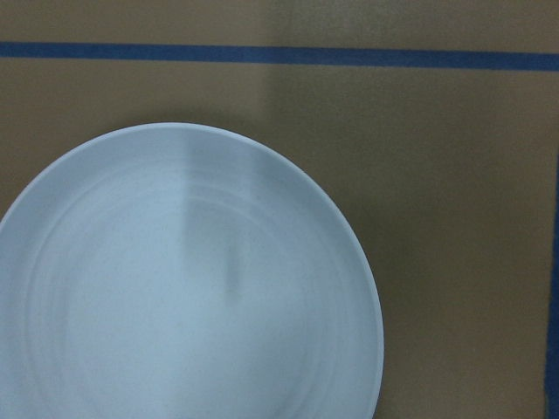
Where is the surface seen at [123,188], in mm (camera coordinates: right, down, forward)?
(-90, -12, 233)

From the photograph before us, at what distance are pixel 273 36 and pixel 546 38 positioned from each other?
15.3 cm

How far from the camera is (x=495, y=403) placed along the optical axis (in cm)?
22.5

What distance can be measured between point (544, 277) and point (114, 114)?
26.8 centimetres

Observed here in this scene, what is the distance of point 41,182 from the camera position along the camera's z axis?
224 millimetres

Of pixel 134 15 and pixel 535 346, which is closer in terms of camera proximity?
pixel 535 346

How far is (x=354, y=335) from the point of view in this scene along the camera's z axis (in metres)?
0.21

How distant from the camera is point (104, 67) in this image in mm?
251

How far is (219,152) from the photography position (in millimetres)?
221

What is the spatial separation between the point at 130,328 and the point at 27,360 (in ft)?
0.20

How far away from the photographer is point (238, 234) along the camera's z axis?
0.759ft

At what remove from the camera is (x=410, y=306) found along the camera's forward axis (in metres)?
0.23

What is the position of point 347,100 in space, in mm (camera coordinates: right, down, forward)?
(39, -62, 235)

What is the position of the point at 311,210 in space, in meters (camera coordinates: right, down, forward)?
(0.016, 0.001, 0.214)

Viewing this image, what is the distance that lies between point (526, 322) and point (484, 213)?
0.212 ft

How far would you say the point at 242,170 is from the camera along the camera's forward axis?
0.731 ft

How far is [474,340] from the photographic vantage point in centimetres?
22.6

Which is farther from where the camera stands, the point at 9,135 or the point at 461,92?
the point at 9,135

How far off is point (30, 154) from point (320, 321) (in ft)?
0.68

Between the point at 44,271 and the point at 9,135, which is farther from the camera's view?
the point at 9,135

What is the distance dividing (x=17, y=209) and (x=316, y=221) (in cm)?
16.7
